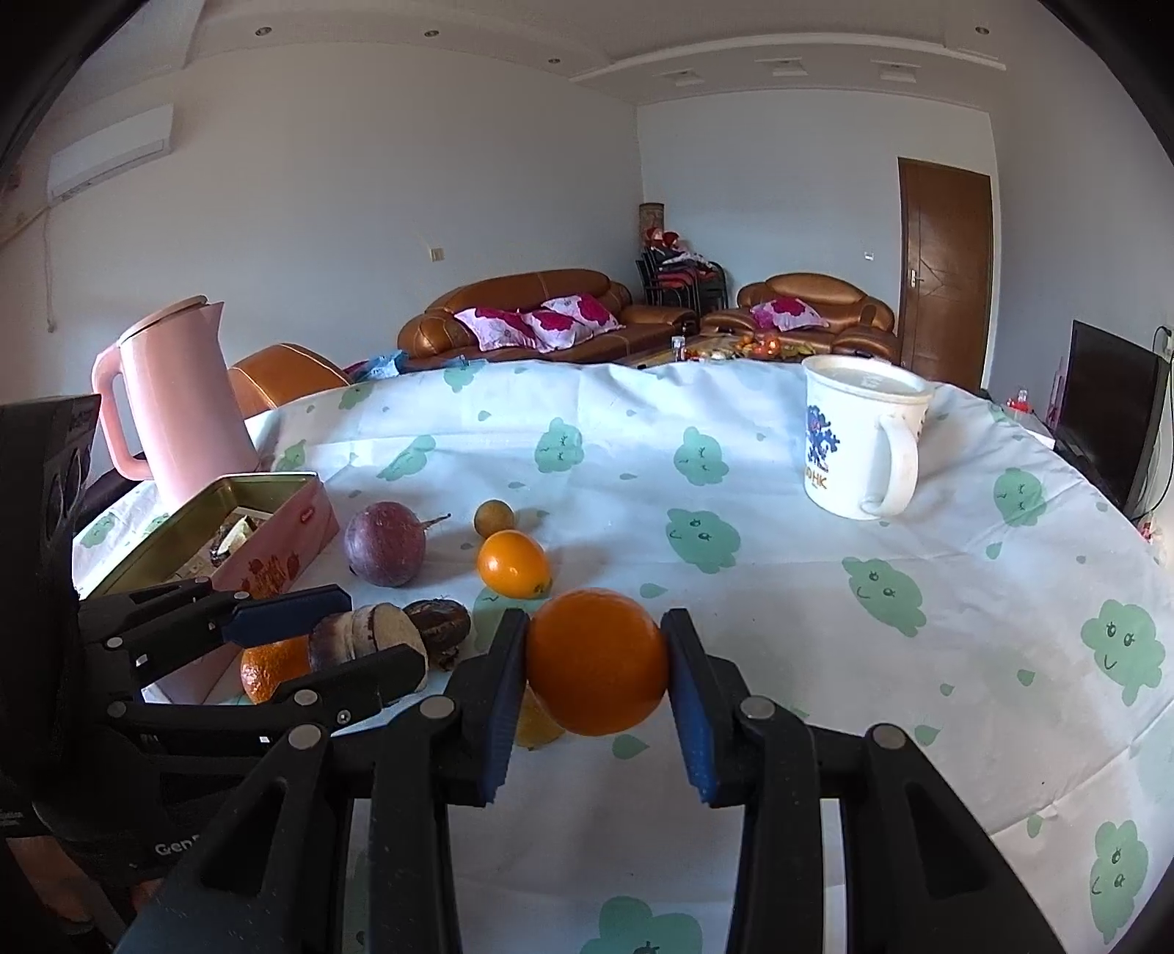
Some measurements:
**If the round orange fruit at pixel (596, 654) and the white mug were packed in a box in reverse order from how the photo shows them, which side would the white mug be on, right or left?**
left

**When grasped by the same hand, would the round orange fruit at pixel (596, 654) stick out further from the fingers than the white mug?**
no

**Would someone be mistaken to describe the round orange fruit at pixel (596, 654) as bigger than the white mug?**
yes

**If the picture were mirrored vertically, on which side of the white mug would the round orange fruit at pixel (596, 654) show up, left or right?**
left

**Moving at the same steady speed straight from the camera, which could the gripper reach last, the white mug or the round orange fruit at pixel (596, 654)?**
the white mug

